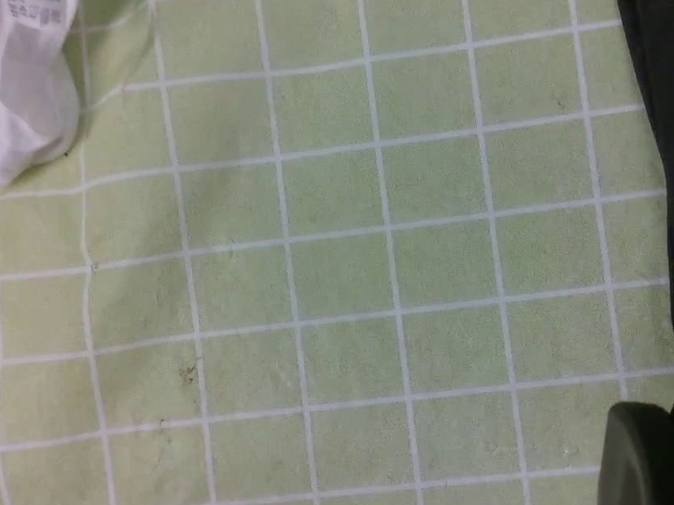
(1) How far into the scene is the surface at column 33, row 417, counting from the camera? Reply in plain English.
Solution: Close to 35.2 centimeters.
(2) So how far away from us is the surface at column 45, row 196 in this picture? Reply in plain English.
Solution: 36.0 centimeters.
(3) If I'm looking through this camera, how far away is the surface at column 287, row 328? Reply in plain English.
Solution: Somewhere near 34.1 centimeters.
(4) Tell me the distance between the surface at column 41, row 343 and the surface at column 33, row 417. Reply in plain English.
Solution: Close to 3.5 centimeters.
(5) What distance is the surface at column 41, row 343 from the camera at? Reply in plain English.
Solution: Close to 35.5 centimeters.
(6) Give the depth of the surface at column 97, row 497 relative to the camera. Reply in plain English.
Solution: 34.5 centimeters or so.
